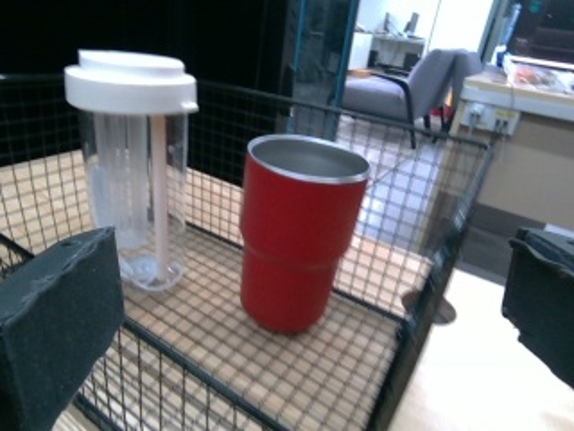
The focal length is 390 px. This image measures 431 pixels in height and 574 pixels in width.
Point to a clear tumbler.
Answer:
[133, 171]

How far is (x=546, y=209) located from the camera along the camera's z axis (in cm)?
136.3

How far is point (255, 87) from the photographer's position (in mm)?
1371

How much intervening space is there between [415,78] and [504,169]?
2.040m

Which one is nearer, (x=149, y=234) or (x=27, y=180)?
(x=149, y=234)

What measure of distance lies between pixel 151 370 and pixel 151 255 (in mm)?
83

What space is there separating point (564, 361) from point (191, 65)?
5.068 feet

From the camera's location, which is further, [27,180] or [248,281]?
[27,180]

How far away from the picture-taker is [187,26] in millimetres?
1384

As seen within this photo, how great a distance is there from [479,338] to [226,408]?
221 mm

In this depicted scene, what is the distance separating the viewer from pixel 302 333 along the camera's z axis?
0.312 meters

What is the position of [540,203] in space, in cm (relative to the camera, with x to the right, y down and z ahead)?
(88.1, -4.1, 136.5)

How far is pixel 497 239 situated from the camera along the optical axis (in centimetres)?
189.8

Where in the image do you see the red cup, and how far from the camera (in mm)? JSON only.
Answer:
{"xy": [304, 232], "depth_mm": 245}

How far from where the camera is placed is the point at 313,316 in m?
0.292

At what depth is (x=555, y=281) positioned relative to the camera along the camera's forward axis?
74mm

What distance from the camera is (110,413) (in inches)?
8.89

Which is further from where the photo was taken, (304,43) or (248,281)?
(304,43)

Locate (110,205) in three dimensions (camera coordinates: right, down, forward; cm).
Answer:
(-12.5, -0.7, 27.2)
